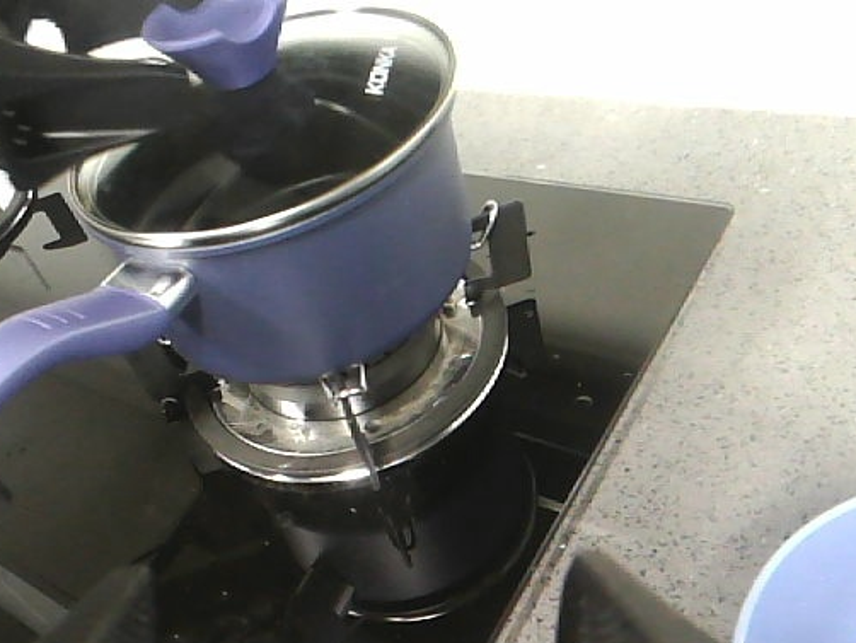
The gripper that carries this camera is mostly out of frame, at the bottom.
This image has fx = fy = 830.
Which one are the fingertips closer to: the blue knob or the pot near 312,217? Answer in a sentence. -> Of the blue knob and the pot near 312,217, the one the claw is nearest to is the pot.
